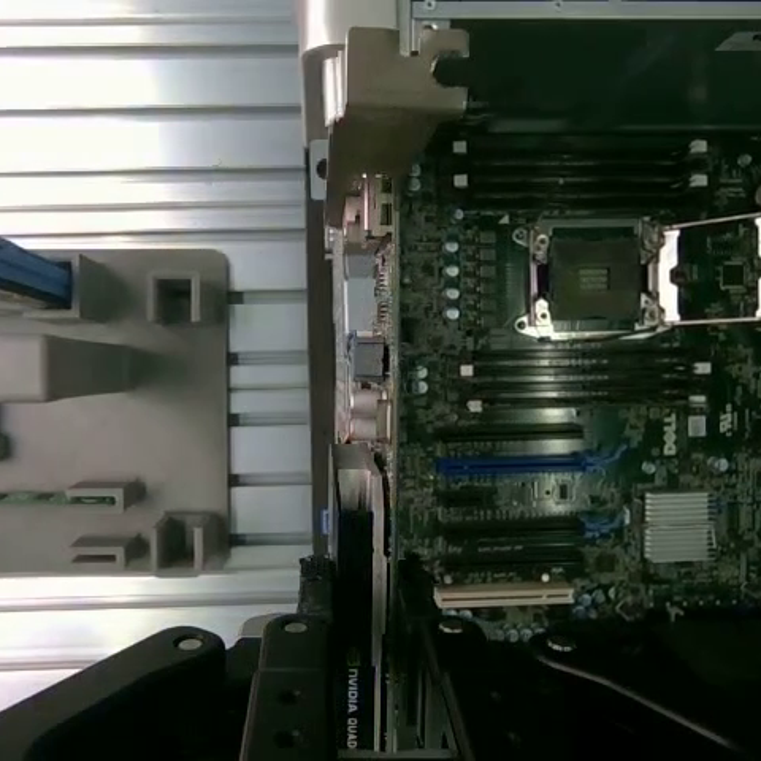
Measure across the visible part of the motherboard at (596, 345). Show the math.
Real size ≈ 30.2 cm
Opposite edges: (585, 617), (606, 139)
Apparent size = √((606 − 585)² + (617 − 139)²) = 478 px
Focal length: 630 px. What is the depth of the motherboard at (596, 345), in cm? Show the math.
Depth = focal length × real size / apparent size = 630 × 30.2 / 478 = 39.8 cm
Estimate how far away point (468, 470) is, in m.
0.392
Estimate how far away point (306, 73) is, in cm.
25.7
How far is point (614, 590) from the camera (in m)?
0.400
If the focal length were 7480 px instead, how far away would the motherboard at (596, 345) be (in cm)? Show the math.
Depth = focal length × real size / apparent size = 7480 × 30.2 / 478 = 472.6 cm
